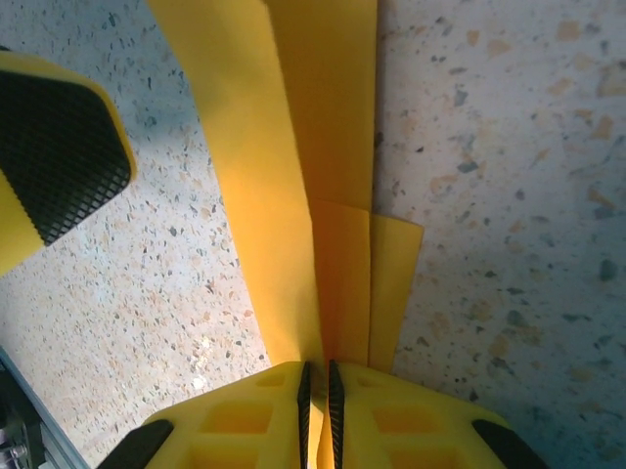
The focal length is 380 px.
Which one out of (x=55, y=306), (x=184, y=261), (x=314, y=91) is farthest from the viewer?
(x=55, y=306)

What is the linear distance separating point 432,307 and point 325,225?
28 millimetres

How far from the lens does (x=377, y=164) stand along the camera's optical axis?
0.254 ft

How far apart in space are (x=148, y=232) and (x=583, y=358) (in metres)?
0.133

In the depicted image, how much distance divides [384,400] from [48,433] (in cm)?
34.9

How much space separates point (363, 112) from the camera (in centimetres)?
7.5

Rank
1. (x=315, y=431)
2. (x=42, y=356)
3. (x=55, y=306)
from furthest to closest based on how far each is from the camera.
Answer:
(x=42, y=356), (x=55, y=306), (x=315, y=431)

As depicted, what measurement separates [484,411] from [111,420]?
0.685 feet

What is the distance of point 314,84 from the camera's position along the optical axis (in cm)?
7.9

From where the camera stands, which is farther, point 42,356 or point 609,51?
point 42,356

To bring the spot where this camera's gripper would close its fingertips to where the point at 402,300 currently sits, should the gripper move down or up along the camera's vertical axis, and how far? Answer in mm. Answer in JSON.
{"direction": "up", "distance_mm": 22}

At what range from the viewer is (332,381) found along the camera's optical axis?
8.1 centimetres

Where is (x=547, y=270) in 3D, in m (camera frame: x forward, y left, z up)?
(0.062, -0.038, -0.005)

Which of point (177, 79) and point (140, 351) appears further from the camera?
point (140, 351)

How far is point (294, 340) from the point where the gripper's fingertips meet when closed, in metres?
0.012

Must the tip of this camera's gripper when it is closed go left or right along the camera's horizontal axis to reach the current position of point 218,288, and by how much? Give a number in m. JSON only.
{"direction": "left", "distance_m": 0.031}

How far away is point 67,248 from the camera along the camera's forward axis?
0.646ft

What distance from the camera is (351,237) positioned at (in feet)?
0.264

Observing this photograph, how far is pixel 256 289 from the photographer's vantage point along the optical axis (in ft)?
0.345

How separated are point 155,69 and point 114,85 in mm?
27

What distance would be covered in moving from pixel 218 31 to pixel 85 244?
13.3 cm

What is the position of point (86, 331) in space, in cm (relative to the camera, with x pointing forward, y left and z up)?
(20.2, 12.1, -5.0)

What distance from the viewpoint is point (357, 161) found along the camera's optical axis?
7.8cm

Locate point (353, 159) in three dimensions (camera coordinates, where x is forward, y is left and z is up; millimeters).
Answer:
(78, -8, 16)

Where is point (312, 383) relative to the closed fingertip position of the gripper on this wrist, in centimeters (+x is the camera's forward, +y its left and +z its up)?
(0.2, 0.2, -0.2)

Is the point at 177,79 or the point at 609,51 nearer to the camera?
the point at 609,51

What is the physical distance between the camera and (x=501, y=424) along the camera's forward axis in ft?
0.202
